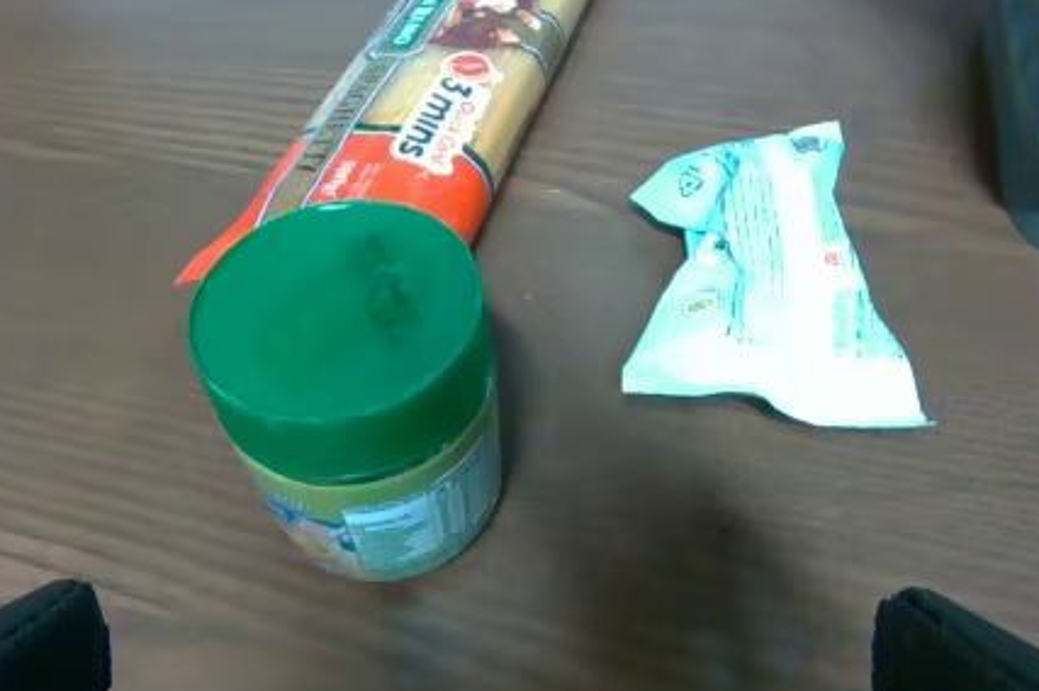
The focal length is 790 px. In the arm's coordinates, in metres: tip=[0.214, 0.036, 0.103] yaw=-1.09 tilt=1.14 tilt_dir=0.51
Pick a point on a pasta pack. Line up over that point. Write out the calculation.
Pasta pack: at (414, 130)
Going straight down, the gripper lands: below the image
Error right in the image ~ -0.031 m
Error up in the image ~ 0.210 m
Image right, in the arm's axes = (cos(yaw), sin(yaw)) = (cos(-1.09), sin(-1.09)) = (0.462, -0.887)
Image up, in the arm's axes = (-sin(yaw), cos(yaw)) = (0.887, 0.462)
Move = error right * image right + error up * image up = -0.031 * (0.462, -0.887) + 0.210 * (0.887, 0.462) = (0.172, 0.125) m
New position = tip + move = (0.214, 0.036) + (0.172, 0.125) = (0.386, 0.161) m
Length of the move = sqrt(0.172**2 + 0.125**2) = 0.213 m
Lined up before moving (within 0.02 m)? 0.213 >= 0.02, so no
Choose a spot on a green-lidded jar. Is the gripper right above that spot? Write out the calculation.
Green-lidded jar: at (339, 312)
Going straight down, the gripper lands: below the image
Error right in the image ~ -0.033 m
Error up in the image ~ 0.080 m
Image right, in the arm's axes = (cos(yaw), sin(yaw)) = (cos(-1.09), sin(-1.09)) = (0.462, -0.887)
Image up, in the arm's axes = (-sin(yaw), cos(yaw)) = (0.887, 0.462)
Move = error right * image right + error up * image up = -0.033 * (0.462, -0.887) + 0.080 * (0.887, 0.462) = (0.056, 0.066) m
New position = tip + move = (0.214, 0.036) + (0.056, 0.066) = (0.270, 0.102) m
Length of the move = sqrt(0.056**2 + 0.066**2) = 0.087 m
Lined up (within 0.02 m)? 0.087 >= 0.02, so no
